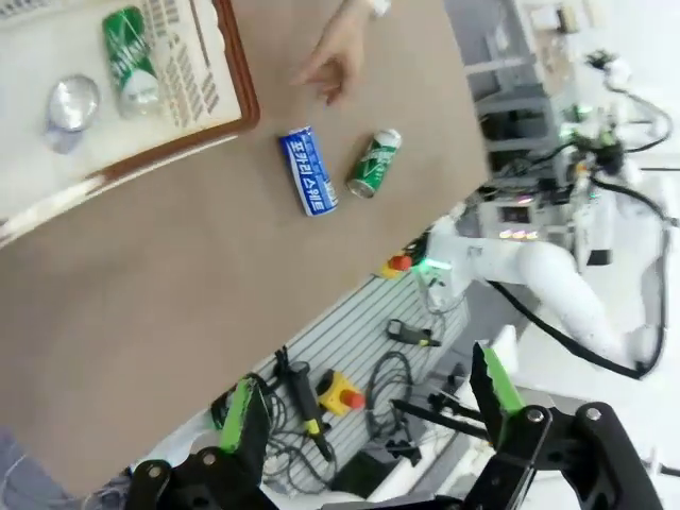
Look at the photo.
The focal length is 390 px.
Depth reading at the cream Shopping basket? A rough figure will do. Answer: Around 0.30 m.
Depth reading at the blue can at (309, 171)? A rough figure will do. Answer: Around 0.56 m.
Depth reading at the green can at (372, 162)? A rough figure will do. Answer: Around 0.65 m.
